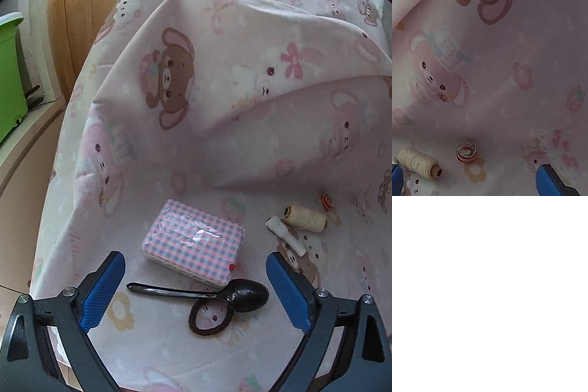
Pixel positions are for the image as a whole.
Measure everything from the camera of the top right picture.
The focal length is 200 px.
Please work out how wide the roll at (x=467, y=152) is.
1. 2.4 cm
2. 1.2 cm
1.
What distance is the roll at (x=467, y=152) from the camera at?
1. 33.2 cm
2. 23.5 cm
2.
How far do you reckon the spool at (x=419, y=162) is from the roll at (x=467, y=152)?
1. 16.6 cm
2. 9.8 cm
3. 28.3 cm
4. 5.7 cm
4.
